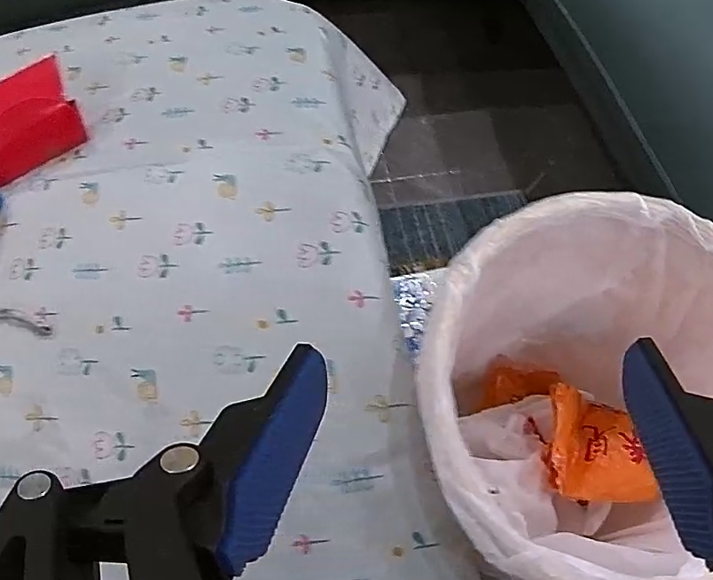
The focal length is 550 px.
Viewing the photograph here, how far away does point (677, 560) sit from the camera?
0.715ft

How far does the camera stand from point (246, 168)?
0.342 metres

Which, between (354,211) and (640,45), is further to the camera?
(640,45)

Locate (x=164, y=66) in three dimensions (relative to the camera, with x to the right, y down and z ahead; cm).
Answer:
(-15.9, -16.7, 38.8)

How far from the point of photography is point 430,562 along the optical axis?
236mm

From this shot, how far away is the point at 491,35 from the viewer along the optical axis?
3.525 feet

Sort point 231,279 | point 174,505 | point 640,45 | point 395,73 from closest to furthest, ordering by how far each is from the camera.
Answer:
point 174,505 < point 231,279 < point 640,45 < point 395,73

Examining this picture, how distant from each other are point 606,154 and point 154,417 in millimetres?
938

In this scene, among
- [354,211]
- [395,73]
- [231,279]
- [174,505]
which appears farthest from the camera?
[395,73]

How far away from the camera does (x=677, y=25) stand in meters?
0.522

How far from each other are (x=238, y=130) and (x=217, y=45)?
0.333 ft

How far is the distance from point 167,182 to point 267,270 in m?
0.096

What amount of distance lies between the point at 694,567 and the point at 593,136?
0.920 meters

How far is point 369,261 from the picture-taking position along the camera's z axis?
314mm

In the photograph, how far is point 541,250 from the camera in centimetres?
32.4

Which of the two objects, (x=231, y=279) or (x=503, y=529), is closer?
(x=503, y=529)

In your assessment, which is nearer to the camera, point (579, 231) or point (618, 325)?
point (579, 231)

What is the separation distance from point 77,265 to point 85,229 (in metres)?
0.026

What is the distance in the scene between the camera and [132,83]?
0.379m

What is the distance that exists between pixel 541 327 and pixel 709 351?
13.8 centimetres

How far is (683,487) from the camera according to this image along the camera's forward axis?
7.7 cm

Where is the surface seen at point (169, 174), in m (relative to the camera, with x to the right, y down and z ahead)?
(-0.125, -0.071, 0.339)

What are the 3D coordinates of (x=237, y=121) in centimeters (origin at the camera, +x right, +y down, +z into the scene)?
(-8.6, -11.3, 36.1)
